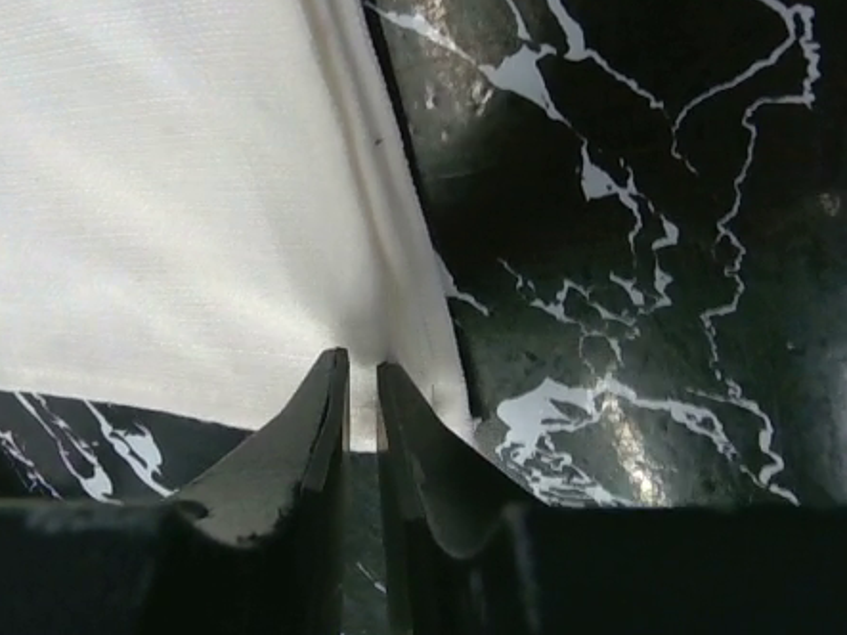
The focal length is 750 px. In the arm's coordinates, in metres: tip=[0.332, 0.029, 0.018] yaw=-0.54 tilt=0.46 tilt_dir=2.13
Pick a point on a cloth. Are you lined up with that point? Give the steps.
Cloth: at (75, 150)
Spot straight below the gripper: (367, 357)
Offset right in the picture ≈ -0.066 m
Offset up in the picture ≈ 0.033 m
Picture right, in the arm's axes = (cos(yaw), sin(yaw)) = (cos(-0.54), sin(-0.54)) = (0.858, -0.514)
Picture up, in the arm's axes = (-sin(yaw), cos(yaw)) = (0.514, 0.858)
Move = offset right × picture right + offset up × picture up = -0.066 × (0.858, -0.514) + 0.033 × (0.514, 0.858) = (-0.040, 0.062) m
Target = tip + move = (0.332, 0.029) + (-0.040, 0.062) = (0.292, 0.091) m
Distance to move = √((-0.040)² + 0.062²) = 0.074 m
Lined up (within 0.02 m)? 0.074 ≥ 0.02, so no
